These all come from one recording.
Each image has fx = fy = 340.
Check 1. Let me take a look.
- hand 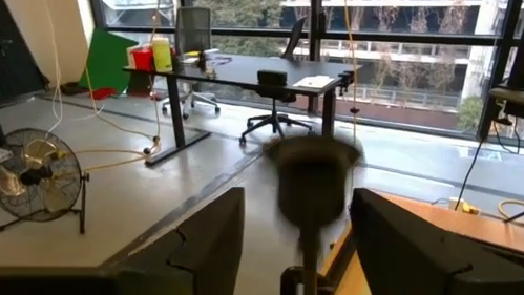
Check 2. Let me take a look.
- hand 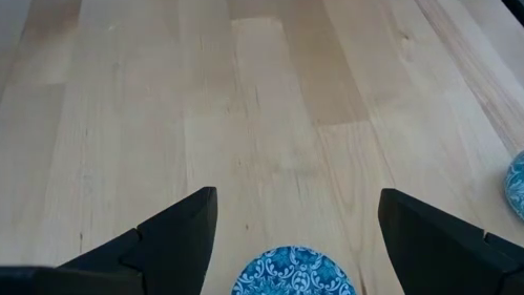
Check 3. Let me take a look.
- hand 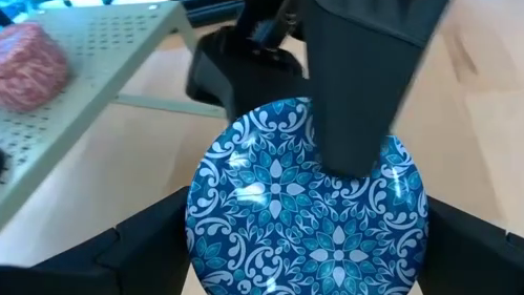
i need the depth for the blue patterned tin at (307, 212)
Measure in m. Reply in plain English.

Estimated at 0.09 m.

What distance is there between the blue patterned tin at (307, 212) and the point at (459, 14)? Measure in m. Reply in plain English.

I'd say 0.39 m.

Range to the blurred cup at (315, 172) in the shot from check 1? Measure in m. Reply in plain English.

It's 0.10 m away.

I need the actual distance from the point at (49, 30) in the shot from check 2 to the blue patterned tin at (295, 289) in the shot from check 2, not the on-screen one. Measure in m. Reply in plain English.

roughly 0.31 m

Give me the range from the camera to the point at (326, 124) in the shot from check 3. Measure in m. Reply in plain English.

About 0.08 m from the camera.

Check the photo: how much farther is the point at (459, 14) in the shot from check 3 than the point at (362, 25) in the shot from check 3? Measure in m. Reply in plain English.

Around 0.29 m deeper.

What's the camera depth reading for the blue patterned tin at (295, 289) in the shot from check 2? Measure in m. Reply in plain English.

About 0.16 m from the camera.

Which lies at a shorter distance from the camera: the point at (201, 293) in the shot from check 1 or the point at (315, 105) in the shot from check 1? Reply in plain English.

The closer one is the point at (201, 293) in the shot from check 1.

